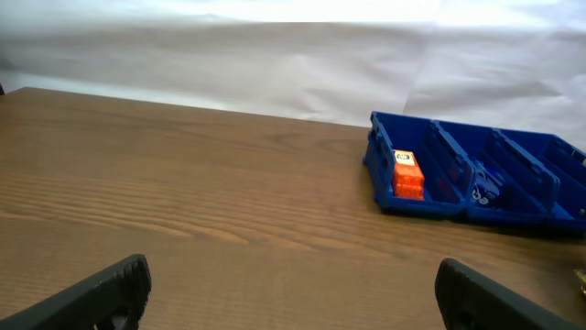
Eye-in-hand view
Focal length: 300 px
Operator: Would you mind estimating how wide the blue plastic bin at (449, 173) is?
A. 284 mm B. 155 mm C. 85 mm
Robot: B
